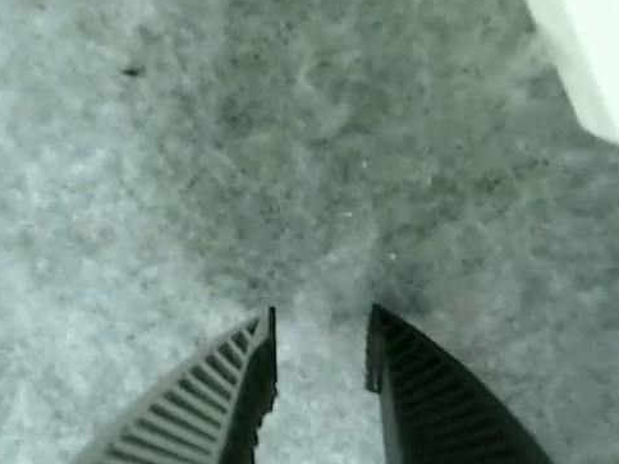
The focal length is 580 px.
What's the distance between the spot at 41,391 and the spot at 53,70 in centimeters? Tell me briefly.
Best guess: 7.3 centimeters.

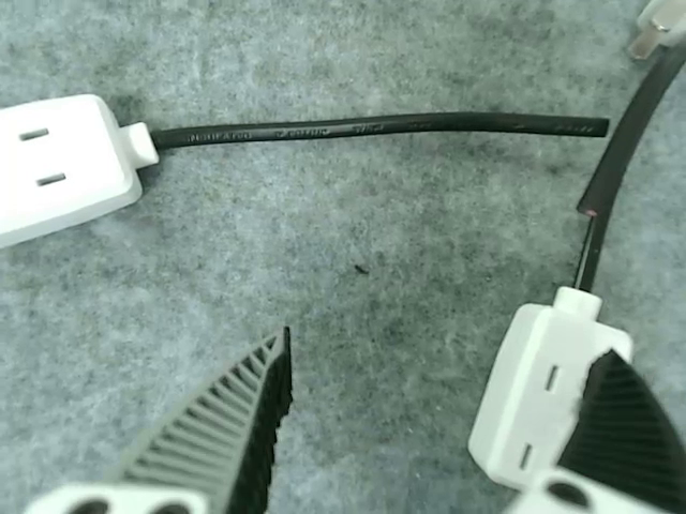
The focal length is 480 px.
What's the distance between the spot at 462,221 and the spot at 339,242 in centimeters? Tell me briefly.
Best guess: 3.9 centimeters.

